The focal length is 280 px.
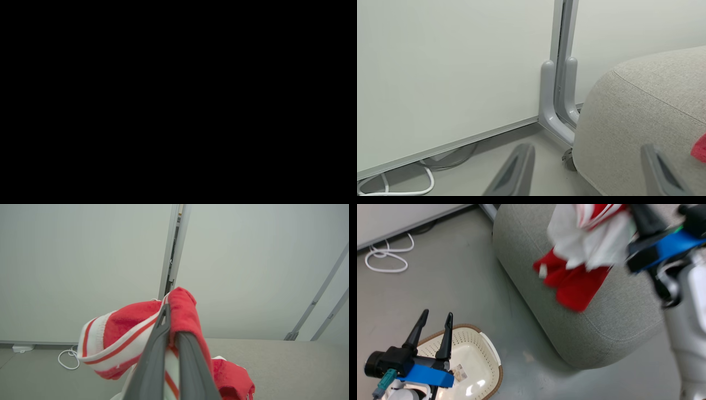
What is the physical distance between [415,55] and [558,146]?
432 millimetres

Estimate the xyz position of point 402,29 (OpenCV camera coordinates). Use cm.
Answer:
(-21.3, -11.5, 55.0)

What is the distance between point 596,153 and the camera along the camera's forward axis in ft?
1.623

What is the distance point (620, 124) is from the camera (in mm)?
436

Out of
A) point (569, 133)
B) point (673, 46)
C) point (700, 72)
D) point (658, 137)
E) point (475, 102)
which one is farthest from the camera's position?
point (673, 46)

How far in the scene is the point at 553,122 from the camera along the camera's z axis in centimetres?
80.1

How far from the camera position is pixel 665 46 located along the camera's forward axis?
1.003 metres

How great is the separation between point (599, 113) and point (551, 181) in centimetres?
29.1

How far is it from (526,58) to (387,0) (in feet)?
0.968

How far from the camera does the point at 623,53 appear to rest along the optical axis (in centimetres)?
89.7

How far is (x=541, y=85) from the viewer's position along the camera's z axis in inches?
30.55

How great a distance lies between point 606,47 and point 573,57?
5.06 inches

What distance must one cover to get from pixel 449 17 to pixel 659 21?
67.9 centimetres

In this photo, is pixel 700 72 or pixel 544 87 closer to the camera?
pixel 700 72

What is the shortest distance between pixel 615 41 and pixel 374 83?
0.615m

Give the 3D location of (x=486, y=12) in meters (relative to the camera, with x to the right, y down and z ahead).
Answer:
(-0.084, -0.167, 0.614)

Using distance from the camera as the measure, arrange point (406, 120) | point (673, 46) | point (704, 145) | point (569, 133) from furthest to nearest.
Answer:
point (673, 46) → point (569, 133) → point (406, 120) → point (704, 145)

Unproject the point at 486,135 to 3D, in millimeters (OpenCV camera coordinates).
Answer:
(-110, 96, 748)

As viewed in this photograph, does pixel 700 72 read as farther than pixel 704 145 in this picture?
Yes

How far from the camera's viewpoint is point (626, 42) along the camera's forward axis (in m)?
0.876

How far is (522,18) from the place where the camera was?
0.660 meters

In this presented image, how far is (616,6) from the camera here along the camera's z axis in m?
0.789
